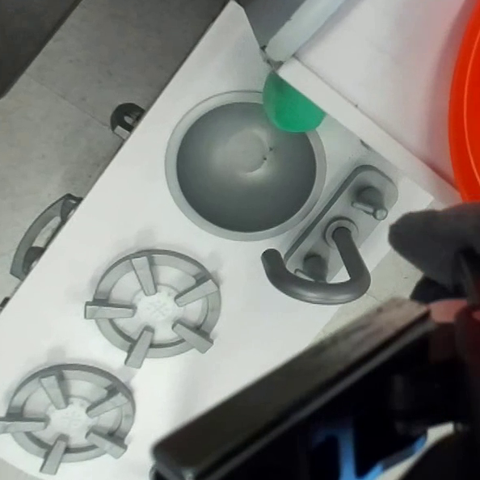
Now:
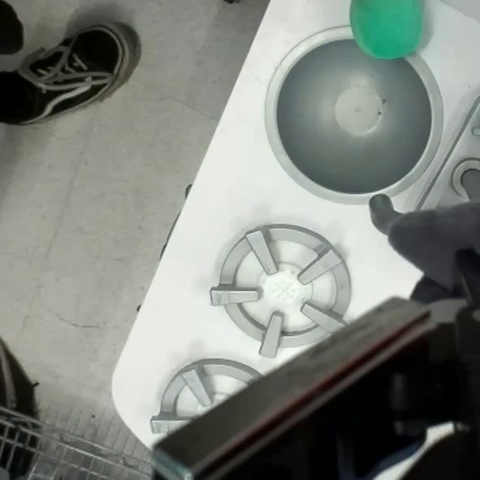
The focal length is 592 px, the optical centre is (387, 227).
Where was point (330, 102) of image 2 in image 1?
[223, 144]
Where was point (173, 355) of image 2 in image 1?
[29, 359]
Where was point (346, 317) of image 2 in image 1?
[211, 334]
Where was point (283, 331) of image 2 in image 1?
[151, 344]
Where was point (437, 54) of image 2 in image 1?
[328, 129]
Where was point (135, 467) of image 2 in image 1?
out of view
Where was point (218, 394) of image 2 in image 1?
[74, 397]
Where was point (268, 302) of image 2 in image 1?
[140, 318]
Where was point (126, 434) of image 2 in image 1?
out of view
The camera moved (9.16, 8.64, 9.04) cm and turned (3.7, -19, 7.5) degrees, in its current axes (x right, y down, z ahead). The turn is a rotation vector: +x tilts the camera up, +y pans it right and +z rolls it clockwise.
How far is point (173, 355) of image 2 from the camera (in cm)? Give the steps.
Match in image 1: (29, 359)
Lens distortion: small
With the camera's turn undone = (29, 359) rotated by (-3.7, 19, -7.5) degrees = (275, 410)
Disparity in x = 275 - 173 = 102 px
Pixels from centre = 275 - 387 = -112 px
Depth = (focal length × move right - pixels from centre × move ahead) / disparity = (592 × 9.16 - (-112) × 9.04) / 102 = (5422.72 - (-1012.48)) / 102 = 6435.2 / 102 = 63.1 cm
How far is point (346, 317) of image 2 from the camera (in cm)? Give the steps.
Match in image 1: (211, 334)
Lens distortion: small
With the camera's turn undone = (211, 334) rotated by (-3.7, 19, -7.5) degrees = (428, 378)
Disparity in x = 428 - 346 = 82 px
Pixels from centre = 428 - 387 = 41 px
Depth = (focal length × move right - pixels from centre × move ahead) / disparity = (592 × 9.16 - 41 × 9.04) / 82 = (5422.72 - 370.64) / 82 = 5052.08 / 82 = 61.6 cm
